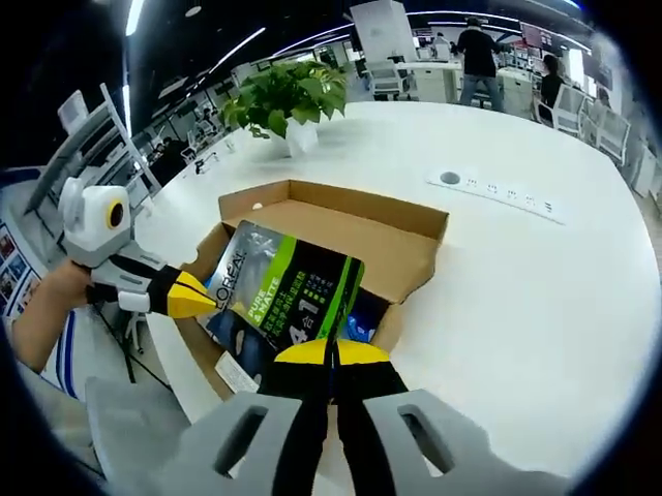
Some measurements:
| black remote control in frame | no |
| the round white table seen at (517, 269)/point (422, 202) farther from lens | point (422, 202) |
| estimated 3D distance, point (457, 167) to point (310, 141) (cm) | 43.6 |
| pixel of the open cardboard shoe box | (341, 233) |
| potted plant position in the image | (284, 98) |
